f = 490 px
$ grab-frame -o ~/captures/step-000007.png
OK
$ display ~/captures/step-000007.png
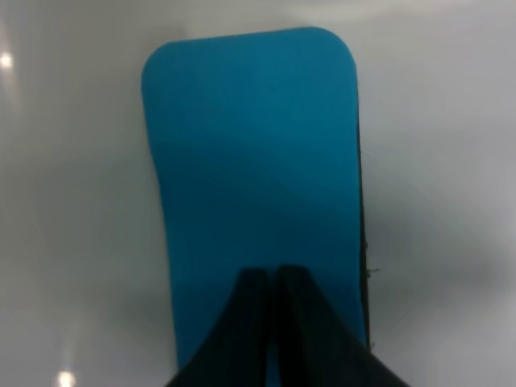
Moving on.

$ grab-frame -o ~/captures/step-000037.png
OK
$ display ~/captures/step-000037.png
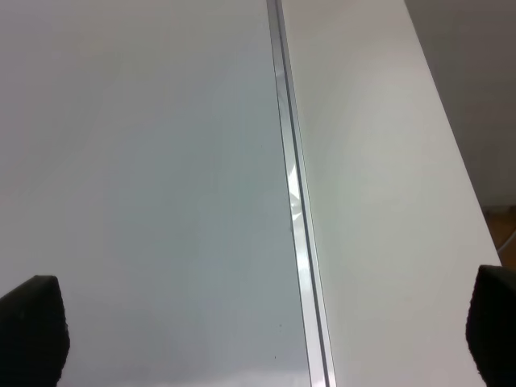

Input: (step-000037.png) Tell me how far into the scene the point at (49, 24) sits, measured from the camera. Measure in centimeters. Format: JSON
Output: {"estimate_cm": 56.6}
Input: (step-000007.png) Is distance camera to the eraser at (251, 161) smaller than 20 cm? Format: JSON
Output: {"estimate": true}
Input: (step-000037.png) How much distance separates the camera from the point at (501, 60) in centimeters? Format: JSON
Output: {"estimate_cm": 84.1}
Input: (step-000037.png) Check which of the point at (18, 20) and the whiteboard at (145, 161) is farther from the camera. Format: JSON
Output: {"estimate": "point at (18, 20)"}
